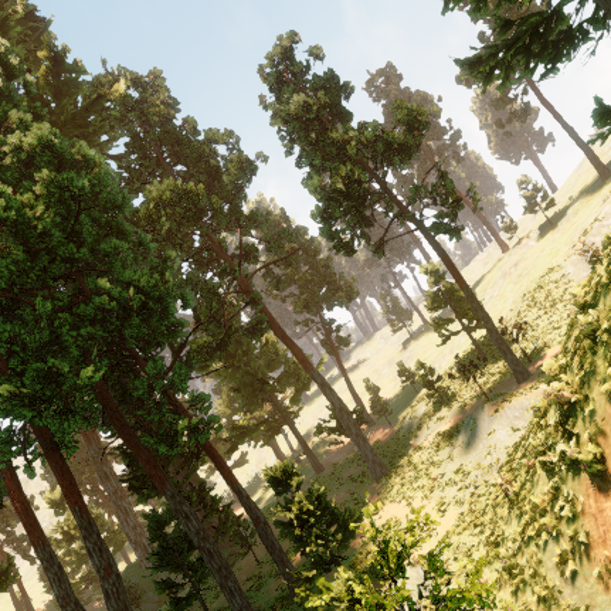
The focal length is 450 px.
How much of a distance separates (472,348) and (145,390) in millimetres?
27431

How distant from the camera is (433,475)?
914 inches

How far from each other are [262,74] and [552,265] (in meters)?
25.9

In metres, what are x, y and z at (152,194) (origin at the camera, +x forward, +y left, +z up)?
(28.89, 8.89, 6.39)

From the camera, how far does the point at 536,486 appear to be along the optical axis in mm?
11425

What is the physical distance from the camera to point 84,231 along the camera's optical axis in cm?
2030

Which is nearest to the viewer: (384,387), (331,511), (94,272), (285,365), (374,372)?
(331,511)

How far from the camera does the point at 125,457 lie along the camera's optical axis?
2505 cm

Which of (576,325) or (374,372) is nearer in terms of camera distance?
(576,325)

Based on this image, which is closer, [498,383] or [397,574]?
[397,574]

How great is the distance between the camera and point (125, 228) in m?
24.5

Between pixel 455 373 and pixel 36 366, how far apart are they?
93.0 feet

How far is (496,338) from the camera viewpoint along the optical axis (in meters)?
24.0

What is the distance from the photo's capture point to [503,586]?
457 inches

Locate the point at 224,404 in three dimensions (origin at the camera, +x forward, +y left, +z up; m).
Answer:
(56.06, 9.63, -12.37)

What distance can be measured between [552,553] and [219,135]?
3289 centimetres

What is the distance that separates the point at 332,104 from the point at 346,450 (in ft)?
93.1

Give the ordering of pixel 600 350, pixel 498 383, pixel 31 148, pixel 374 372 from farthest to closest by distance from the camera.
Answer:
pixel 374 372 → pixel 498 383 → pixel 31 148 → pixel 600 350

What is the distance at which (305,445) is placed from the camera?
129 feet

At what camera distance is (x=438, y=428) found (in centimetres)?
2912

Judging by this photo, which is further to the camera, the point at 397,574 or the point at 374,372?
the point at 374,372

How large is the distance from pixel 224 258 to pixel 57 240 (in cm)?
1527

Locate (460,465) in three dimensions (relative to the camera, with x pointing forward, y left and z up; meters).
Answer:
(20.66, -7.52, -7.79)
